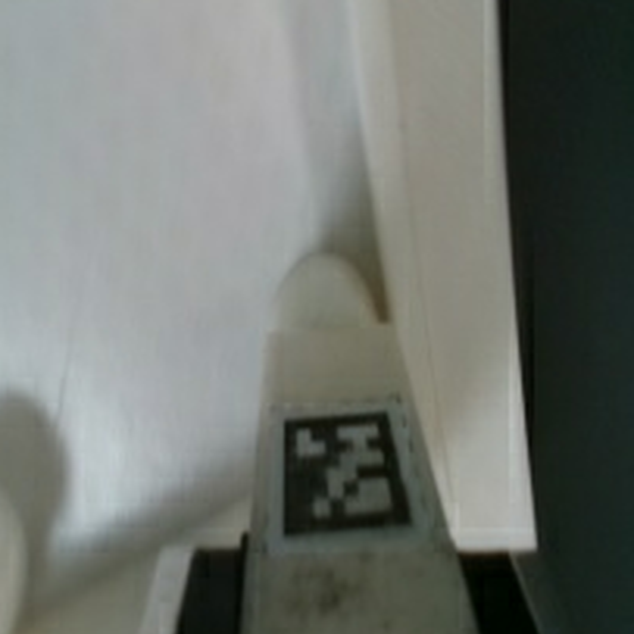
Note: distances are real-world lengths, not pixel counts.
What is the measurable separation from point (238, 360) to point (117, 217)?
0.039m

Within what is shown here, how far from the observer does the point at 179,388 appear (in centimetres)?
14.3

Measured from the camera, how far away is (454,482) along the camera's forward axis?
13.6cm

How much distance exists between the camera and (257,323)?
14.0 centimetres

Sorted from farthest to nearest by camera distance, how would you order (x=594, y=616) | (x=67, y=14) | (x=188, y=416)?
(x=594, y=616) → (x=188, y=416) → (x=67, y=14)

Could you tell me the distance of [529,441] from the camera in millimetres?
158

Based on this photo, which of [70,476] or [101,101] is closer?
[101,101]

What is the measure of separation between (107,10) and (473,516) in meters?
0.121

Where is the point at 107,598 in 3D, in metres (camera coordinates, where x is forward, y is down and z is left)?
(0.150, 0.048, 0.064)

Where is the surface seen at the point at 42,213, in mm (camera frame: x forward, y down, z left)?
(130, -15, 72)

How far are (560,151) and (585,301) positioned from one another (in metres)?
0.028

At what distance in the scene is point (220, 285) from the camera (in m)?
0.137

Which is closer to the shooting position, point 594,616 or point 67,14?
point 67,14

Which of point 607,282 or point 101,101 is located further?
point 607,282

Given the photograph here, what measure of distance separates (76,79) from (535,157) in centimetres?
12.1

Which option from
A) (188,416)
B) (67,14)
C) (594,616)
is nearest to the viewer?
(67,14)

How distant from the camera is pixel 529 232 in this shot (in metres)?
0.141

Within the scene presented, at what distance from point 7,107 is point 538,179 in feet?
0.459

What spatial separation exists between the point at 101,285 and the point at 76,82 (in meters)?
0.030

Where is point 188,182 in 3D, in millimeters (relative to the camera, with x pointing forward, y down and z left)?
(130, -20, 34)

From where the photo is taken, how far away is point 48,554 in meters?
0.153

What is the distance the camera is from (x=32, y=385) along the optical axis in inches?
5.53

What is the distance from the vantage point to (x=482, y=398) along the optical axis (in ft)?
0.429
